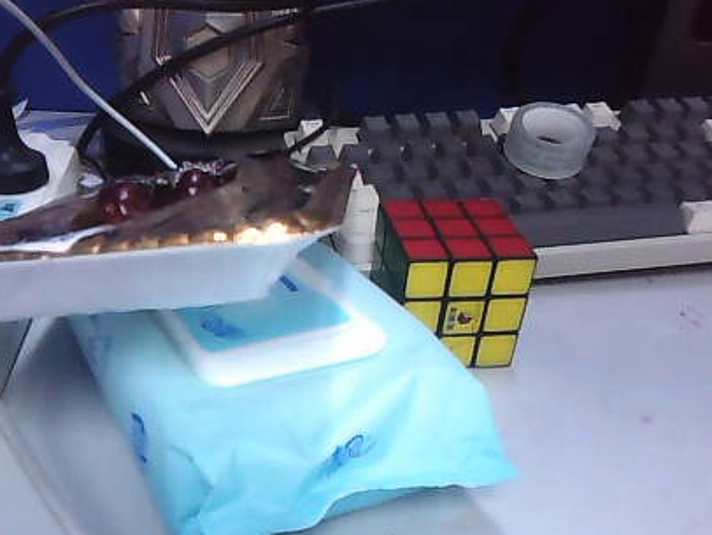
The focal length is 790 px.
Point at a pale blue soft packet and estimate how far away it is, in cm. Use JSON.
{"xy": [246, 463], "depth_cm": 23.7}
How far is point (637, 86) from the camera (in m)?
0.552
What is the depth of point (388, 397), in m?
0.260
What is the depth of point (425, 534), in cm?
27.5
